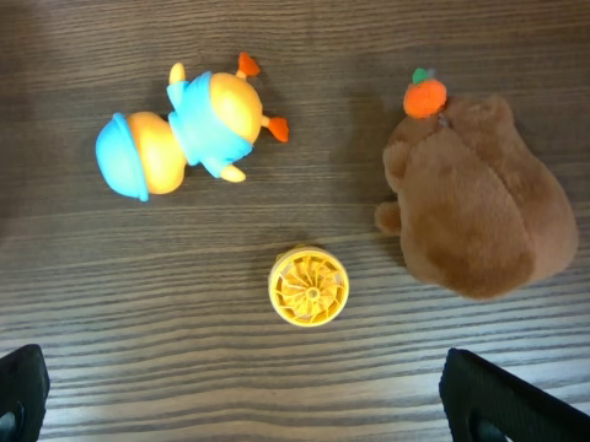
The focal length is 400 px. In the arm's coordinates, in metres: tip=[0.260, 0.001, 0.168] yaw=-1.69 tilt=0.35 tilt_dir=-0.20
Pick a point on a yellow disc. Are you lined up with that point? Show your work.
Yellow disc: at (309, 280)
Spot straight below the gripper: (240, 248)
Offset right in the picture ~ 0.043 m
Offset up in the picture ~ -0.015 m
Picture right, in the arm's axes = (cos(yaw), sin(yaw)) = (cos(-1.69), sin(-1.69)) = (-0.119, -0.993)
Picture up, in the arm's axes = (-sin(yaw), cos(yaw)) = (0.993, -0.119)
Move = offset right * picture right + offset up * picture up = 0.043 * (-0.119, -0.993) + (-0.015) * (0.993, -0.119) = (-0.020, -0.041) m
Goal = tip + move = (0.260, 0.001) + (-0.020, -0.041) = (0.240, -0.040) m
Distance to move = sqrt((-0.020)**2 + (-0.041)**2) = 0.046 m
Lined up (within 0.02 m)? 0.046 >= 0.02, so no
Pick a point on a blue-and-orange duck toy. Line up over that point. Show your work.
Blue-and-orange duck toy: at (145, 146)
Spot straight below the gripper: (240, 248)
Offset right in the picture ~ -0.054 m
Offset up in the picture ~ 0.065 m
Picture right, in the arm's axes = (cos(yaw), sin(yaw)) = (cos(-1.69), sin(-1.69)) = (-0.119, -0.993)
Picture up, in the arm's axes = (-sin(yaw), cos(yaw)) = (0.993, -0.119)
Move = offset right * picture right + offset up * picture up = -0.054 * (-0.119, -0.993) + 0.065 * (0.993, -0.119) = (0.071, 0.046) m
Goal = tip + move = (0.260, 0.001) + (0.071, 0.046) = (0.331, 0.047) m
Distance to move = sqrt(0.071**2 + 0.046**2) = 0.085 m
Lined up before moving (within 0.02 m)? 0.085 >= 0.02, so no
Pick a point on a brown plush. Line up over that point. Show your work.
Brown plush: at (481, 219)
Spot straight below the gripper: (240, 248)
Offset right in the picture ~ 0.114 m
Offset up in the picture ~ 0.029 m
Picture right, in the arm's axes = (cos(yaw), sin(yaw)) = (cos(-1.69), sin(-1.69)) = (-0.119, -0.993)
Picture up, in the arm's axes = (-sin(yaw), cos(yaw)) = (0.993, -0.119)
Move = offset right * picture right + offset up * picture up = 0.114 * (-0.119, -0.993) + 0.029 * (0.993, -0.119) = (0.015, -0.117) m
Goal = tip + move = (0.260, 0.001) + (0.015, -0.117) = (0.275, -0.116) m
Distance to move = sqrt(0.015**2 + (-0.117)**2) = 0.118 m
Lined up before moving (within 0.02 m)? 0.118 >= 0.02, so no
